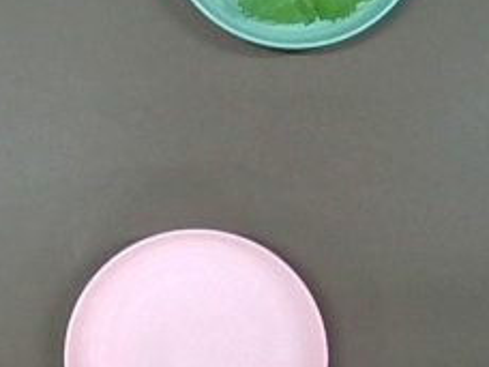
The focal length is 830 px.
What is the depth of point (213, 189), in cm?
64.3
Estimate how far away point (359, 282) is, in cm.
65.1
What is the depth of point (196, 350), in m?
0.654
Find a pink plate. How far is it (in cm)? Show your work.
Location: (198, 355)
Endpoints: (65, 358), (327, 358)
Apparent span = 327 - 65 = 262 px
Physical span ≈ 20.3 cm
Depth = focal length × physical span / apparent span = 830 × 20.3 / 262 = 64.3 cm
